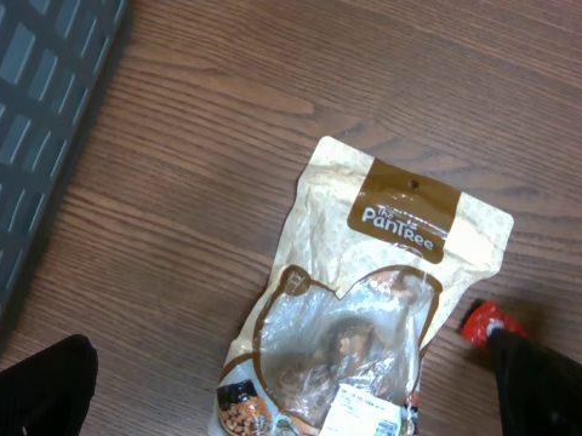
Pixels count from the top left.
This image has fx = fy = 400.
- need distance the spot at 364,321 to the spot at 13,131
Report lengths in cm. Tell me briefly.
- The estimated distance from the spot at 13,131 to the spot at 364,321 is 23.3 centimetres.
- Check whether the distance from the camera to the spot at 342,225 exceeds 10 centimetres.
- Yes
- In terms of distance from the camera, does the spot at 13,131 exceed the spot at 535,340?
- No
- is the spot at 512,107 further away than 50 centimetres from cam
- No
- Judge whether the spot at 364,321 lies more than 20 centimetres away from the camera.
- Yes
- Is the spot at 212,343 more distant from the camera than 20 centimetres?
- Yes
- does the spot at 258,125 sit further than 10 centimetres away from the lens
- Yes
